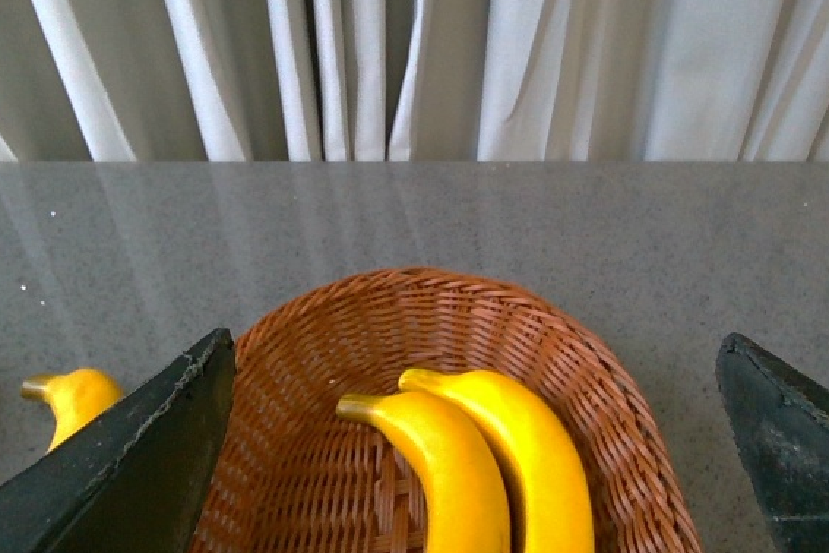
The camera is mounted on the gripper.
> Determine if the end effector, advanced 8.4 cm along its pointing direction, would still be short of the wicker basket seen at (309, 484). Write 1 for yes and 0 for no.
1
> How far apart sideways are the gripper tips and the wicker basket seen at (309, 484), and in what direction (centimetres)? Round it. Just the number. Use signs: + is right.
-7
> How far up or down in the gripper frame must the TCP shift to be aligned with the wicker basket seen at (309, 484) (centimetres)? Round it. Just the number. Use signs: + is down.
+22
